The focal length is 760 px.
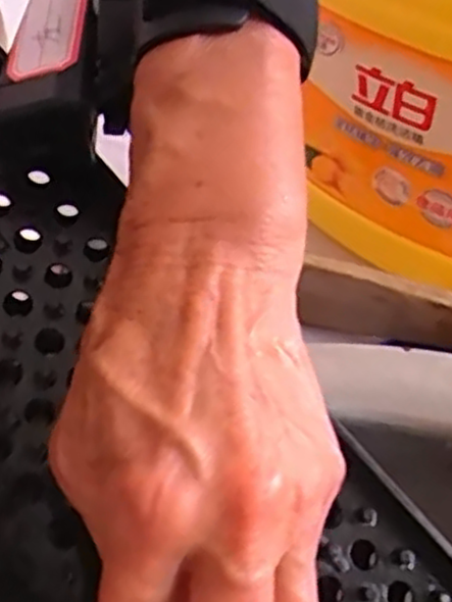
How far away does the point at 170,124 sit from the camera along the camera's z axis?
0.655 feet

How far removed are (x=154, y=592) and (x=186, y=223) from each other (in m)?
0.090

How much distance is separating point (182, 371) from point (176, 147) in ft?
0.197

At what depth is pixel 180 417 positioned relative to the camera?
0.173m

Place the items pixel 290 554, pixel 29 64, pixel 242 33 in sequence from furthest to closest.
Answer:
pixel 29 64 → pixel 242 33 → pixel 290 554

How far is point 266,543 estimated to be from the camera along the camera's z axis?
0.170 m

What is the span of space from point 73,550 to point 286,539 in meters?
0.072

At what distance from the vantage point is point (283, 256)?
0.673 feet

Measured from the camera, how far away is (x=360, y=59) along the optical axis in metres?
0.360

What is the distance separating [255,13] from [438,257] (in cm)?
23.2

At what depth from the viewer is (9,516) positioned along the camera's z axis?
0.215 meters

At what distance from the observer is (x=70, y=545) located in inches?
8.51

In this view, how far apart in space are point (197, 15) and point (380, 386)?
0.137 metres

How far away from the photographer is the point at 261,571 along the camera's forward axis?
0.556ft

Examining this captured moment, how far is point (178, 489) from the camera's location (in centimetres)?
16.5

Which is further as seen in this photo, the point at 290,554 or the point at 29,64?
the point at 29,64

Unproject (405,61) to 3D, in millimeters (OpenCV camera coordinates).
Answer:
(78, -105, 341)

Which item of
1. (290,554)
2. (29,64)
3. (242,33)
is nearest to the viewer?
(290,554)

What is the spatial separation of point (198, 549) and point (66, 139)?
146mm

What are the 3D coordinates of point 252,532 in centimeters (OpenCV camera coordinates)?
(0.6, 5.1, 16.6)

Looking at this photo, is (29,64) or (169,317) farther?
(29,64)

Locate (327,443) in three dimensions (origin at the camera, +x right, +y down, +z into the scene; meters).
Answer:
(0.026, 0.036, 0.194)

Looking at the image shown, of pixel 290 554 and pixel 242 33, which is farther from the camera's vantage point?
pixel 242 33
